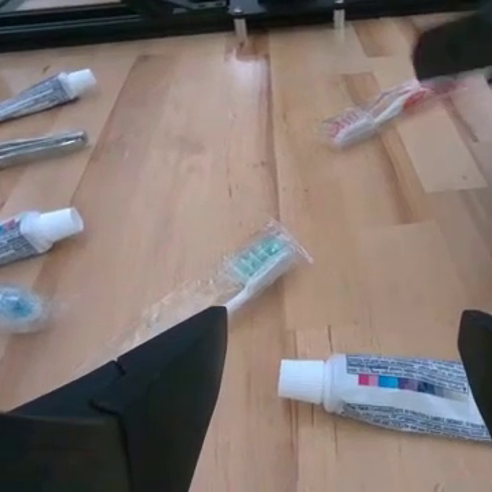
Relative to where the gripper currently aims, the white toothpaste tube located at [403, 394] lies 2.6 centimeters to the right and 5.8 centimeters down.
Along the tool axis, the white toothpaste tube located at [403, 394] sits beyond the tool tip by 4.7 centimeters.
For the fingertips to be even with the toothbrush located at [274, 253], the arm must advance 12.0 centimeters.
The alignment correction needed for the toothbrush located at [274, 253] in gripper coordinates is 3.0 centimeters to the left and 2.8 centimeters down.
